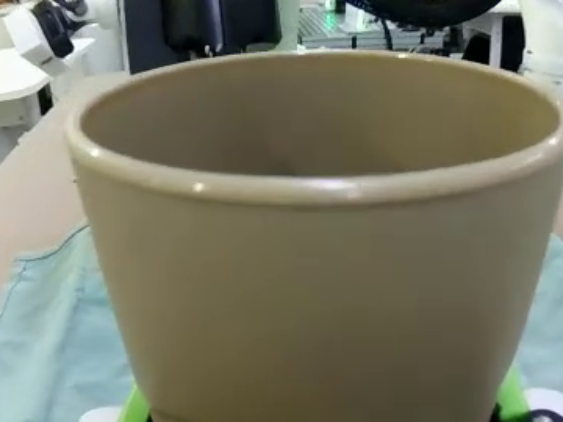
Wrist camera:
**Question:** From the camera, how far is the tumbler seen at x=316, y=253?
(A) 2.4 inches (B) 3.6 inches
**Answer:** A

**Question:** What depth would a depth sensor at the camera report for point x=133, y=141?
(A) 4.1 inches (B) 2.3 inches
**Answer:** A

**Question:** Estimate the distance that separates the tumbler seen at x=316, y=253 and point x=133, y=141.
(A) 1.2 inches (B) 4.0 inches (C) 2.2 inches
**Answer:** C

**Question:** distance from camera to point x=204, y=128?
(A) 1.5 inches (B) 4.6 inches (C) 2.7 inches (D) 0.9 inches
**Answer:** B

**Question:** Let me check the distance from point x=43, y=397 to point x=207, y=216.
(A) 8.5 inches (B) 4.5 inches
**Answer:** A

